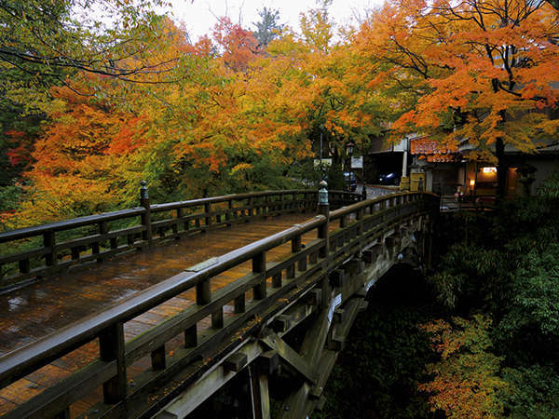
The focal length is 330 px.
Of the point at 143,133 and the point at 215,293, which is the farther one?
the point at 143,133

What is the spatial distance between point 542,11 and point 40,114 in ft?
79.4

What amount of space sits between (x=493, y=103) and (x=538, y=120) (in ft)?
9.89

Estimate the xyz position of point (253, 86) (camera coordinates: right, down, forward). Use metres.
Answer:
(-0.92, -4.42, 11.88)

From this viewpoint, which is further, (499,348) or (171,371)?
(499,348)

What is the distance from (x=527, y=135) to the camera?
38.0 feet

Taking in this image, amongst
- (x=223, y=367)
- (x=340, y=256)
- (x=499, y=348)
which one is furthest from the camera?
(x=499, y=348)

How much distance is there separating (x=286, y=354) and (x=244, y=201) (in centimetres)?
1089

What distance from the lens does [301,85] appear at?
15.4 meters

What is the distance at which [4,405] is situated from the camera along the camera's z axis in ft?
8.77

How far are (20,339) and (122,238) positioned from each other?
13.5 meters

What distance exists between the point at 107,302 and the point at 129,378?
1926 mm

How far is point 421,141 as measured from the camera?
16.6 meters

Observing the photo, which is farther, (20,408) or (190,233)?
(190,233)

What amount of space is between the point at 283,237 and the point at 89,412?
2608 millimetres

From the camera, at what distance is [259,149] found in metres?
13.0

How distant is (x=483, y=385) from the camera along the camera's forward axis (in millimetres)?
9922

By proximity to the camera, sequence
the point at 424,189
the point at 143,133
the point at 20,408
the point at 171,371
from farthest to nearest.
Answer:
the point at 424,189, the point at 143,133, the point at 171,371, the point at 20,408

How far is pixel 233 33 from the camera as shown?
69.9 ft

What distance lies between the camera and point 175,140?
440 inches

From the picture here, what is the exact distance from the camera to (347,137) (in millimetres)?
17672

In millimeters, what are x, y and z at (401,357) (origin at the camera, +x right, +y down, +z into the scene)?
(4615, 5605, 12578)

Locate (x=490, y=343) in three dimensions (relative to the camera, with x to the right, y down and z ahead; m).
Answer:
(6.95, 4.41, 10.92)
